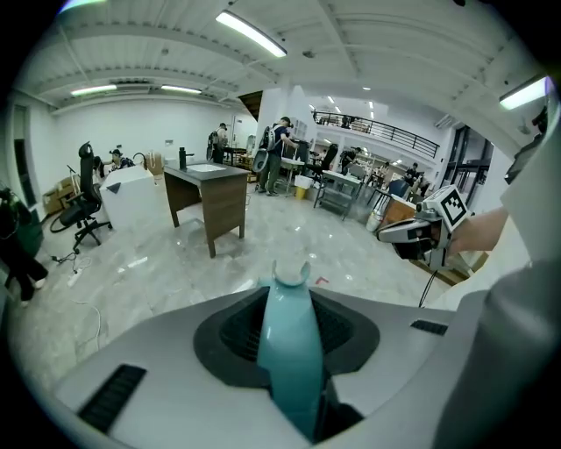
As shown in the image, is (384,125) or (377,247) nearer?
(377,247)

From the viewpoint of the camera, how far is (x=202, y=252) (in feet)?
3.851

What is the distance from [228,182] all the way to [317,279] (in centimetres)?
114.6

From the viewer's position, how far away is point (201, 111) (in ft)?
11.272

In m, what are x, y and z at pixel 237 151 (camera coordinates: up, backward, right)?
(1.996, -3.312, -1.201)

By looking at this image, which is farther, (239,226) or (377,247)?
(377,247)

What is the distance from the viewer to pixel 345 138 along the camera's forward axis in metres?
6.033

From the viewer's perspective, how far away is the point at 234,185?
3.446 ft

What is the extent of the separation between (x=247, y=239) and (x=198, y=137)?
4.853m

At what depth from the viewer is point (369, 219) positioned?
2266mm

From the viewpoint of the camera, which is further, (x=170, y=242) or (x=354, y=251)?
(x=354, y=251)

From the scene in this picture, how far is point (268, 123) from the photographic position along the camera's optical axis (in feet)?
9.791

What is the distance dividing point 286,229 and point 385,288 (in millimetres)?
1399

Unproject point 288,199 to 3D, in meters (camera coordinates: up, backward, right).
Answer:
(0.514, -2.831, 0.160)

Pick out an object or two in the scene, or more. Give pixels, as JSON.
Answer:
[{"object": "teal plastic grip", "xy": [290, 346]}]

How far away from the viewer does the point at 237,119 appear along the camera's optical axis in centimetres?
442.9

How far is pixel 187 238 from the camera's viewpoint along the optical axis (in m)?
1.261

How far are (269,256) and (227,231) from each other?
1.586ft
